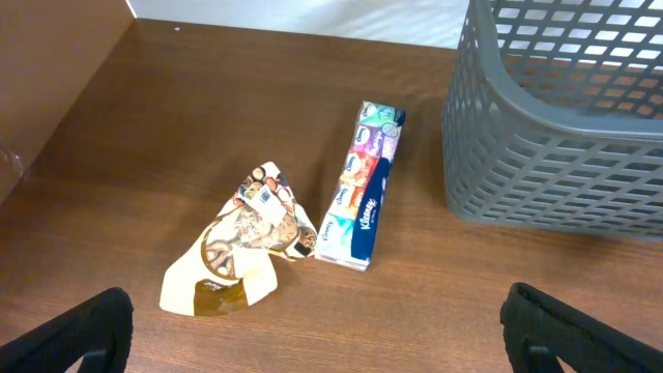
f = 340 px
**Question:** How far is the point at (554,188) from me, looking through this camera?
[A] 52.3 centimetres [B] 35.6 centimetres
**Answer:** B

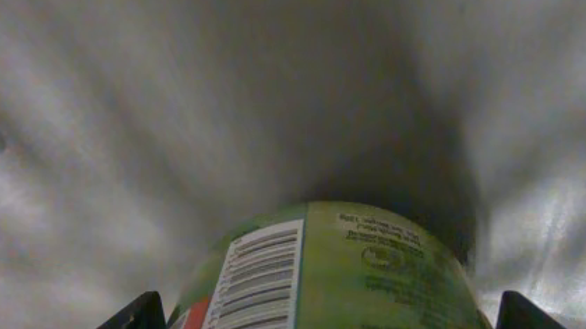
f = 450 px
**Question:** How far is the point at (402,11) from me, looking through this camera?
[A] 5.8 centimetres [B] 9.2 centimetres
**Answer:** B

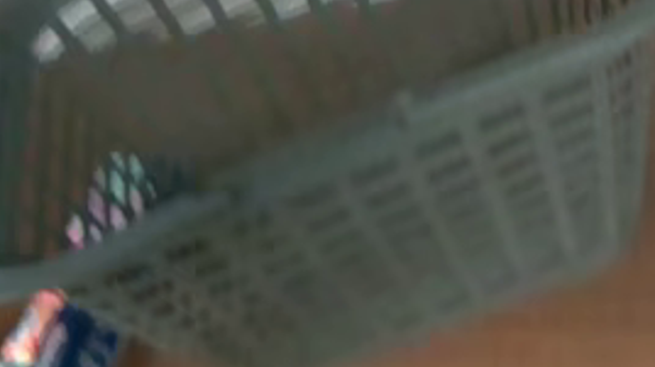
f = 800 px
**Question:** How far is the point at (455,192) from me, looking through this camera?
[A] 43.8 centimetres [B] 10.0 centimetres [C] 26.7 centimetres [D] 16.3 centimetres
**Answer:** A

